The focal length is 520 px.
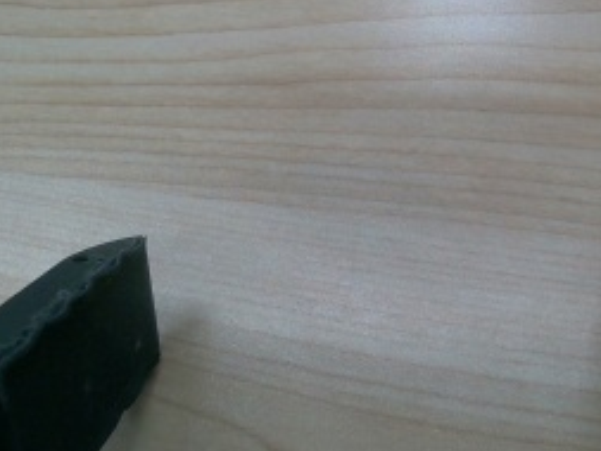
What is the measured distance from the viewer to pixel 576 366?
0.089m

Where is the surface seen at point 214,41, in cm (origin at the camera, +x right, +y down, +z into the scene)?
(-2.1, -4.7, 13.4)

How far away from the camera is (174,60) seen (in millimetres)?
133

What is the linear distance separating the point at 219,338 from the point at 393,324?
33 millimetres

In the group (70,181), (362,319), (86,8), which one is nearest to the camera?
(362,319)

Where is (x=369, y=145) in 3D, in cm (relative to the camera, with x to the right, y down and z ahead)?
(1.6, -1.8, 11.5)

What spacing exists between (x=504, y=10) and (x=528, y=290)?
0.077 meters

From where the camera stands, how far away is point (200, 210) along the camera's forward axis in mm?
112

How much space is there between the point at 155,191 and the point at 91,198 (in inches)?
0.54

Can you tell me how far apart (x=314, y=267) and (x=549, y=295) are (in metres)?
0.046

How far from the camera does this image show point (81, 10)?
14.4cm

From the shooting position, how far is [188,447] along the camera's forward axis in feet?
0.301

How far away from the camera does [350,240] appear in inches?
4.15

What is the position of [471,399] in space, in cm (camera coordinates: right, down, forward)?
(3.1, 3.1, 8.9)

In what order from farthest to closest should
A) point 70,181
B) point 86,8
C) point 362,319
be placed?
point 86,8, point 70,181, point 362,319

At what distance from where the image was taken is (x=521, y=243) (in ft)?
0.331

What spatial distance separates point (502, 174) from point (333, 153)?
0.037m

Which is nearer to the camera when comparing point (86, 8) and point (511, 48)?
point (511, 48)

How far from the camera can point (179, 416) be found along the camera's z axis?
0.310 feet

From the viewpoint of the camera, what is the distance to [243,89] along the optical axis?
12.6cm

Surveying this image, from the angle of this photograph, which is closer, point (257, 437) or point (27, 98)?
point (257, 437)

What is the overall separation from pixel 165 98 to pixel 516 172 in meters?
0.083
